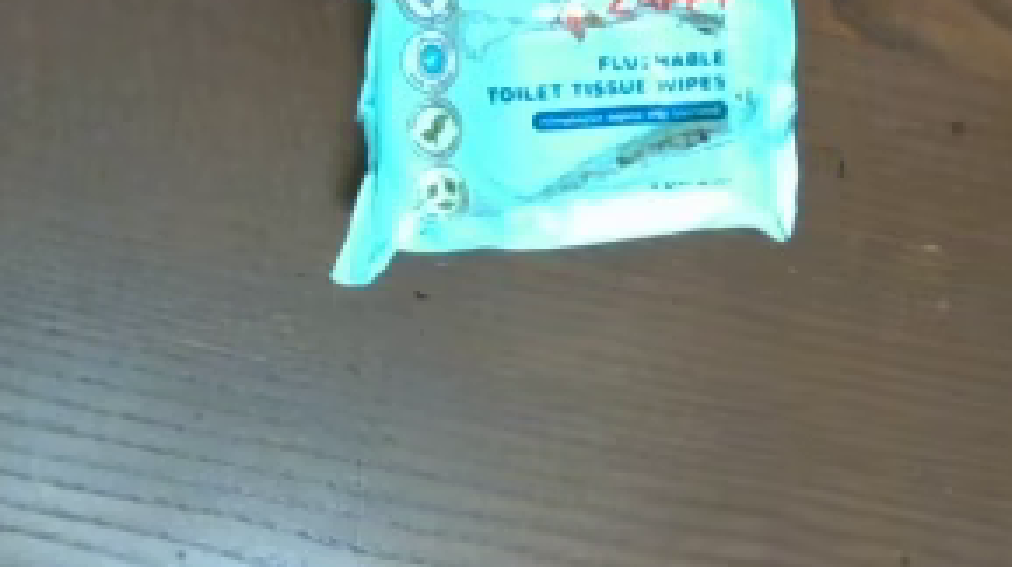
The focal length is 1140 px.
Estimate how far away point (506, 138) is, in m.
0.272
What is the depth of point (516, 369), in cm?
31.6
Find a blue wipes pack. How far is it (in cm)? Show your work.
Location: (579, 110)
Edges: (362, 122), (794, 82)
Span in pixels = √((794 - 362)² + (122 - 82)²) = 434 px
Physical span ≈ 10.9 cm
Distance = focal length · physical span / span in pixels = 1140 · 10.9 / 434 = 28.6 cm
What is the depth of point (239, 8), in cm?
28.4
